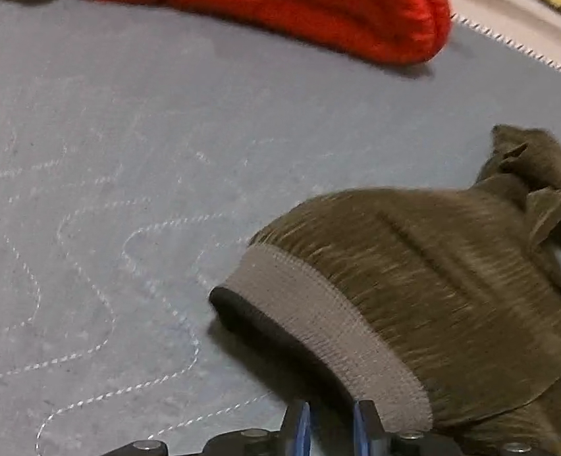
Question: Where along the depth axis is the grey ribbed waistband at [328, 314], counting from the camera, in centimetres? Roughly is fine. Format: JSON
Answer: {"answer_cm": 25}

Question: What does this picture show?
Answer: A brown fabric garment with a grey ribbed band lies on a grey surface with wavy stitching, with a red fabric item at the top and dark gripper fingers at the bottom edge.

Question: Work out how far the point at [78, 102] is from the camera's viewpoint. (in centimetres) Roughly is fine. Format: JSON
Answer: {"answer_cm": 46}

Question: Depth reading at the grey quilted mattress at [39, 169], in centimetres? Roughly is fine. Format: JSON
Answer: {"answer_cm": 37}

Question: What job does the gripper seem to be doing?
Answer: It seems to be picking up or arranging clothes.

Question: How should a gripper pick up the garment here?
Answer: Pinch the edge of the ribbed band.

